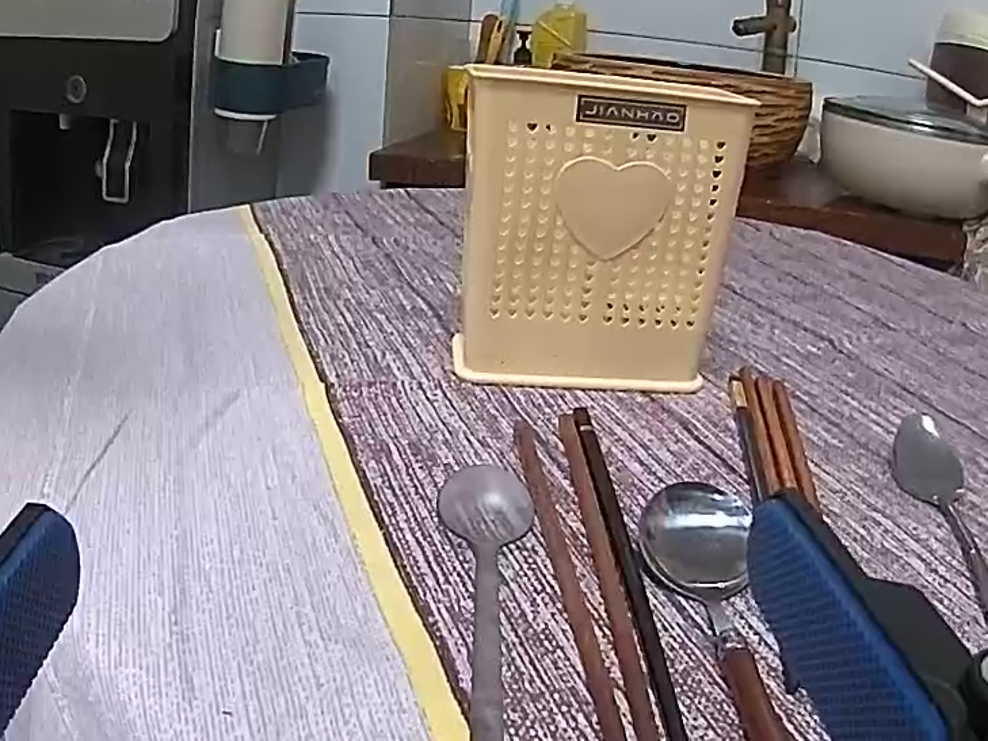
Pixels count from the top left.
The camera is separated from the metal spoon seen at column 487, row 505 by 0.291 meters.
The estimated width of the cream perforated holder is 0.132 meters.
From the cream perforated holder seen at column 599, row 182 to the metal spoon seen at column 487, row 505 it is 0.168 meters.
